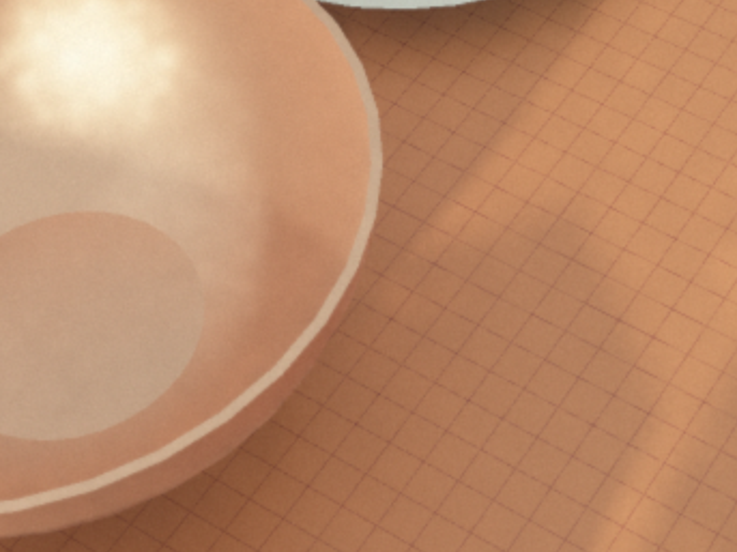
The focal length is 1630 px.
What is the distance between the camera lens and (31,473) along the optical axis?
18.17 inches

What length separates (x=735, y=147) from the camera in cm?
51.3

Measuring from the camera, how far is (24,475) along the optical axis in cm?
46.1

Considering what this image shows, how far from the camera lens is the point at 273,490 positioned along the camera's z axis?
1.507 ft
